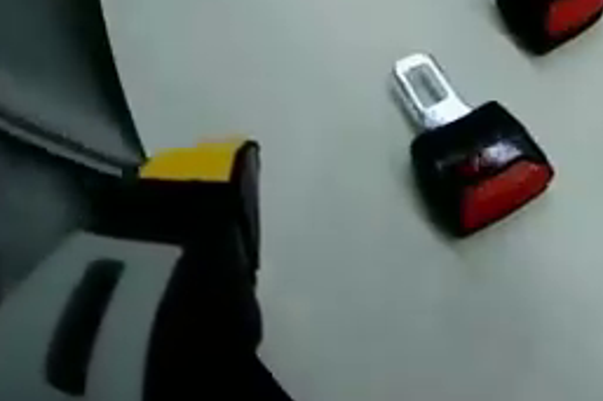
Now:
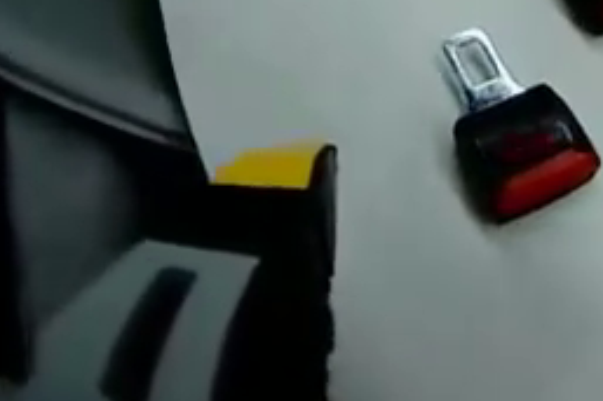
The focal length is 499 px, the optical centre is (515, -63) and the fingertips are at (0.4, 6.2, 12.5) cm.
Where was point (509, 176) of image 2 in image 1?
[467, 191]
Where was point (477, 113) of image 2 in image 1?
[431, 133]
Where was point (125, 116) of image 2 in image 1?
[82, 148]
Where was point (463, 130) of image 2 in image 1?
[419, 149]
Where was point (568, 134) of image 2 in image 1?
[522, 148]
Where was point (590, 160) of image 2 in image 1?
[544, 171]
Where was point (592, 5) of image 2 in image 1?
[532, 27]
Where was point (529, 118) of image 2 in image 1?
[482, 134]
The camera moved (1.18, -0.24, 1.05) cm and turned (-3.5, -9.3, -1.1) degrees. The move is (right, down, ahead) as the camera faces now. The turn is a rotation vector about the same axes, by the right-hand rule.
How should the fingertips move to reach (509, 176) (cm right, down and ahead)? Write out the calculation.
Same point in image 1: (467, 191)
Lens distortion: too large to triangulate
Depth: about 17.9 cm
Right of the camera: about -0.2 cm
Down from the camera: about 9.3 cm
From the fingertips = (right, down, depth) - fingertips = (-0.2, 9.3, 17.9) - (0.4, 6.2, 12.5) = (-0.6, 3.1, 5.4) cm
Between the fingers? no
